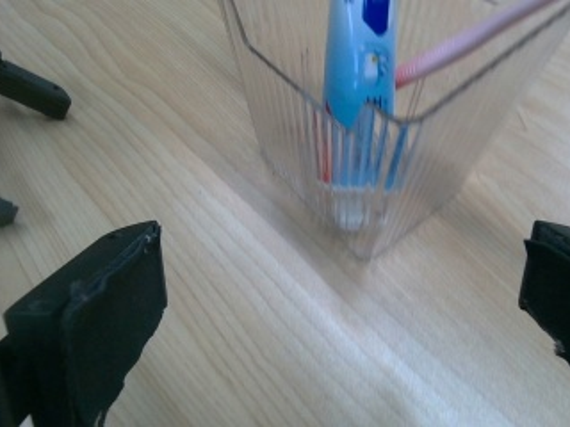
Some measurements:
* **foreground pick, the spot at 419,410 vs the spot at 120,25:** The spot at 419,410
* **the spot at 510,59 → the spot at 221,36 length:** 24 centimetres
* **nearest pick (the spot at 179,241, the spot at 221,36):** The spot at 179,241
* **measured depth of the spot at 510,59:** 12 centimetres
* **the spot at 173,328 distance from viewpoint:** 19 centimetres
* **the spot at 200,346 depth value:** 18 centimetres
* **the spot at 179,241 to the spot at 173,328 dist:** 5 centimetres
